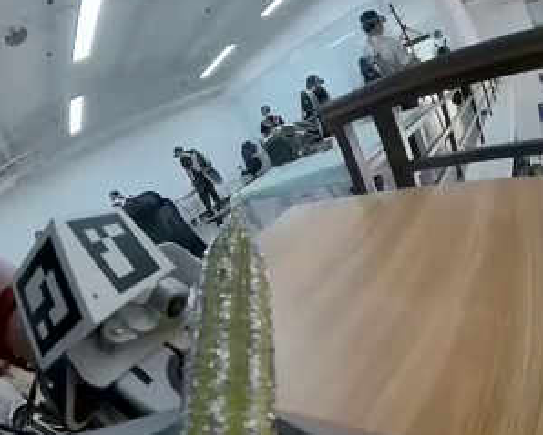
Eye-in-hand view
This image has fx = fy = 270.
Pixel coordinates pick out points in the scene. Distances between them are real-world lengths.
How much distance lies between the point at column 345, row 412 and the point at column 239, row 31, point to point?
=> Around 664.8 cm.
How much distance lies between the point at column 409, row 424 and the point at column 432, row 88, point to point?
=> Around 68.5 cm.
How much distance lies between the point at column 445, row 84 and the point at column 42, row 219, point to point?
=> Around 601.0 cm.
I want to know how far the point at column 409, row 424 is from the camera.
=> Somewhere near 19.9 cm.
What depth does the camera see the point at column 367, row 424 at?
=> 21.6 cm from the camera.
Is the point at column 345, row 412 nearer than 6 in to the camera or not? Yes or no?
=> No
